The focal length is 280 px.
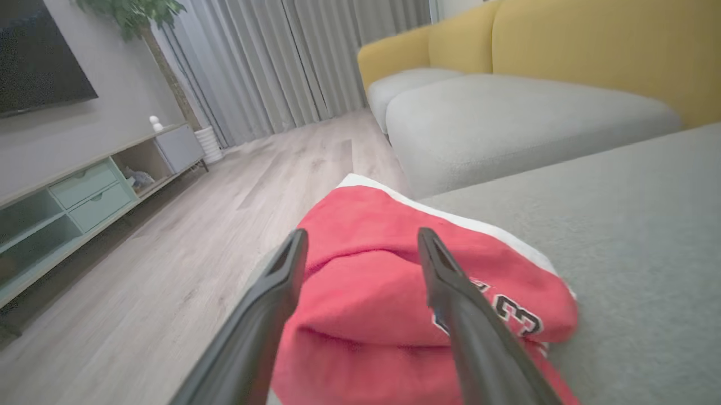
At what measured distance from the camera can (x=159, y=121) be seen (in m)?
2.363

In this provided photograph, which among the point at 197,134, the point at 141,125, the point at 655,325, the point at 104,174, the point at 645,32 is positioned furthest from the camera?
the point at 197,134

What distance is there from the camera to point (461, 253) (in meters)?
0.182

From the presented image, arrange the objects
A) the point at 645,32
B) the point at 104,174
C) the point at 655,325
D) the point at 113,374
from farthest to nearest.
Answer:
the point at 104,174
the point at 113,374
the point at 645,32
the point at 655,325

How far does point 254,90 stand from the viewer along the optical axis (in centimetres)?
327.6

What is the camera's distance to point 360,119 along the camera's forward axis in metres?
2.858

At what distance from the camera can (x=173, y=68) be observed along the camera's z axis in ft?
10.037

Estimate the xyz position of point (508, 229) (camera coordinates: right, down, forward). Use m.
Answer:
(0.163, 0.017, 0.302)

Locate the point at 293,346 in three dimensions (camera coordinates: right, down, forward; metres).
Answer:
(-0.030, 0.058, 0.119)

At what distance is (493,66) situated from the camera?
1.413 m

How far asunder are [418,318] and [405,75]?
7.712ft

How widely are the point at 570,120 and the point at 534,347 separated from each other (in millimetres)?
619

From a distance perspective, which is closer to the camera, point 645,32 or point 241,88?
point 645,32

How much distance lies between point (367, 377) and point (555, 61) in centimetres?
127.4

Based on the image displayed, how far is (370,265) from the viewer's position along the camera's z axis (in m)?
0.156

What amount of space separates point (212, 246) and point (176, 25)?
3.050 m

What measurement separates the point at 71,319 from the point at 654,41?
2156 millimetres

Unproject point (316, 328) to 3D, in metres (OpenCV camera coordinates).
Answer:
(-0.020, 0.051, 0.122)

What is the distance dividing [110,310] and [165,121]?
7.478 ft

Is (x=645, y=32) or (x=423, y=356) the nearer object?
(x=423, y=356)

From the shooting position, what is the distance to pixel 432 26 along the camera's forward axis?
2.246 meters

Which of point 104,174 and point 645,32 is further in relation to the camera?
point 104,174

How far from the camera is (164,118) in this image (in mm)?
2663
